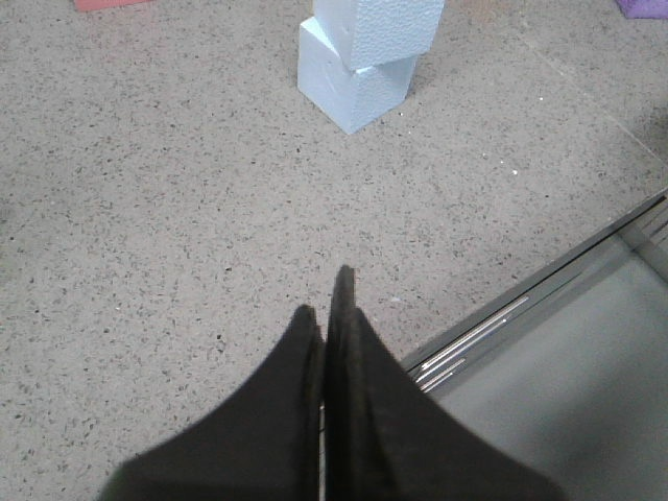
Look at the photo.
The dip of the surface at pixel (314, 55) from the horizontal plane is 90 deg.
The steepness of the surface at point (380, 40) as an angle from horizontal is 89 deg.
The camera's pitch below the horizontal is 61 deg.
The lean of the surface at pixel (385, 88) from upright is 1 deg.
